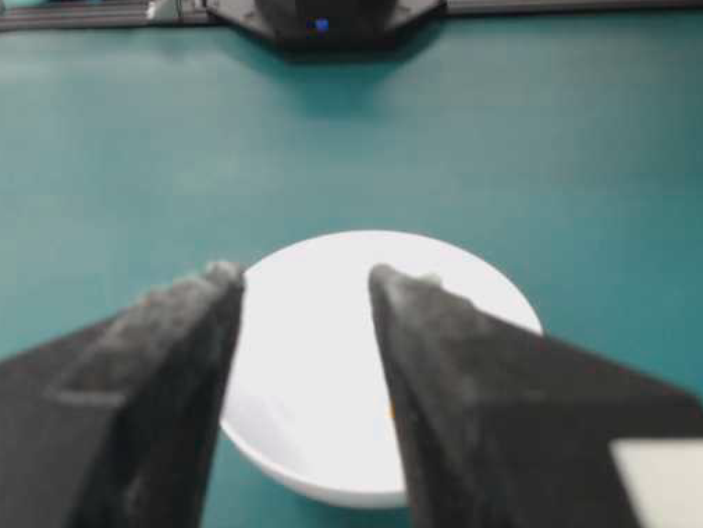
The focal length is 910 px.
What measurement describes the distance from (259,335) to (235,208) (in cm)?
17.2

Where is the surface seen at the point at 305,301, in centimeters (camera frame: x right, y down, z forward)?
(-2.3, 1.9, 45.1)

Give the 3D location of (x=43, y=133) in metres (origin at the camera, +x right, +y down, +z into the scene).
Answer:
(-0.226, -0.096, 0.658)

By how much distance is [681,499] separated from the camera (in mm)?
79

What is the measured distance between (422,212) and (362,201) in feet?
0.13

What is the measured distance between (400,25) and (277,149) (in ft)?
0.57

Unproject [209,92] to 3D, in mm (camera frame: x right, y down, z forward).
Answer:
(-110, -133, 696)

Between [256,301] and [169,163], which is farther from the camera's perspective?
[169,163]

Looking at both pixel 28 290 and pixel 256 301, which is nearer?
pixel 256 301

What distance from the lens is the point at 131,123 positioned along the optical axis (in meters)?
0.67

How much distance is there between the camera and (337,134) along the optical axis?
0.65m

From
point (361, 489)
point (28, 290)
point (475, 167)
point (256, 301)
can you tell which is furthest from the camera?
point (475, 167)

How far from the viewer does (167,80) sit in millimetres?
712

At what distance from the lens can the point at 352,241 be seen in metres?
0.46

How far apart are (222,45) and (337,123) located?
15.8 cm

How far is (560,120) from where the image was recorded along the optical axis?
25.80 inches

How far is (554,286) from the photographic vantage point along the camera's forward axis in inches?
20.55

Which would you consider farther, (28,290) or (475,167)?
(475,167)

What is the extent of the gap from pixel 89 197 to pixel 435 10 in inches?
13.43

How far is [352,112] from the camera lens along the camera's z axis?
0.67 metres

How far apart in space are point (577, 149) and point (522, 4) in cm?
21.1

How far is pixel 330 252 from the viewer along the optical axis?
1.482ft

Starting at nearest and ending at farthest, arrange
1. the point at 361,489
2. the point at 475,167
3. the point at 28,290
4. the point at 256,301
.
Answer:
1. the point at 361,489
2. the point at 256,301
3. the point at 28,290
4. the point at 475,167
